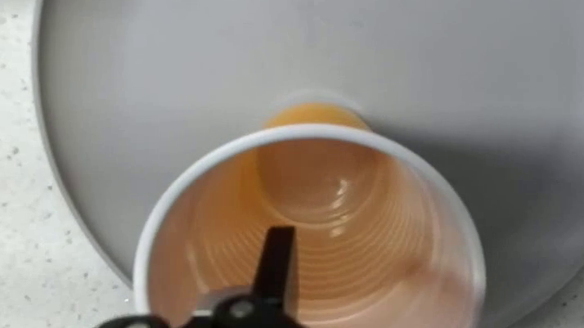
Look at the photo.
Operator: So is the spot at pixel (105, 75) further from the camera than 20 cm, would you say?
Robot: yep
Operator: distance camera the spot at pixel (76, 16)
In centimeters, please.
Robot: That's 25.1 cm.
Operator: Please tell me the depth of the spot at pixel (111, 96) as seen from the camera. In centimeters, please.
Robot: Estimated at 26.4 cm.
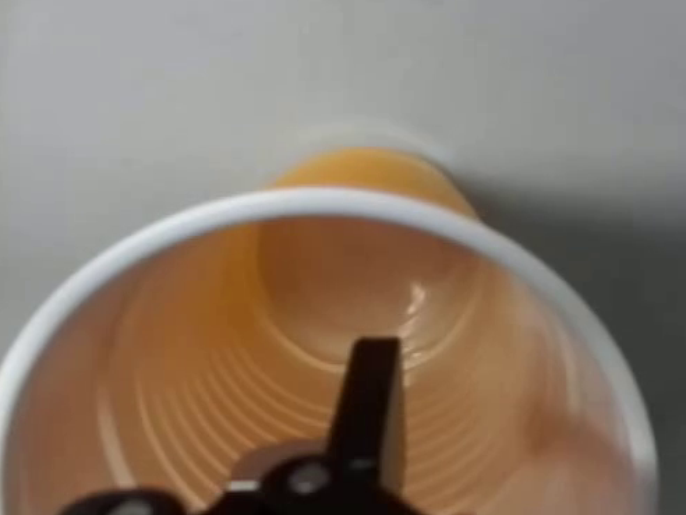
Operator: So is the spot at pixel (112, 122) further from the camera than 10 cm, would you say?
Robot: yep
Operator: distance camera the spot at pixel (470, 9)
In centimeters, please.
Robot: That's 23.9 cm.
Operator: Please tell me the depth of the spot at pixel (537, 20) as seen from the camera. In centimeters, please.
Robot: Estimated at 23.9 cm.
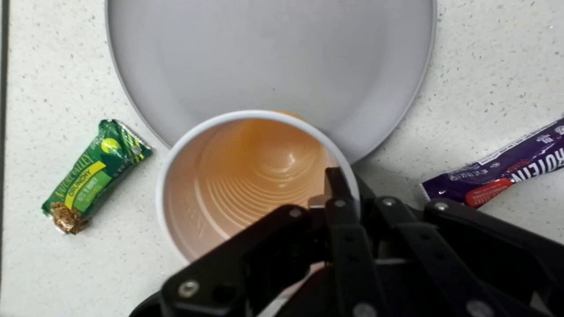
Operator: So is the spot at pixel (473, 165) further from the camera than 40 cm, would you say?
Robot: nope
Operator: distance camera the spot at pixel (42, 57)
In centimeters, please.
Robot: That's 29.5 cm.
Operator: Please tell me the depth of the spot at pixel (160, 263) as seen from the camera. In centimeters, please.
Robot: Estimated at 36.1 cm.
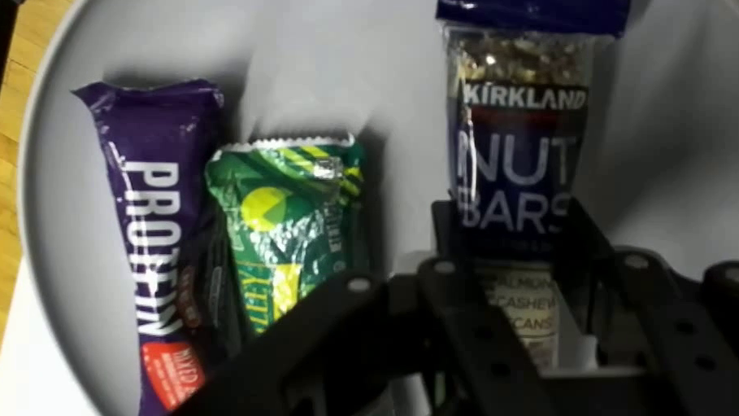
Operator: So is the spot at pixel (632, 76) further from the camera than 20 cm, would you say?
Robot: nope
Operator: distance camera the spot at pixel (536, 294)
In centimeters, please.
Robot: That's 15.1 cm.
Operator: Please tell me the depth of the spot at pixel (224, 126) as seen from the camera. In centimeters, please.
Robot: Estimated at 20.0 cm.
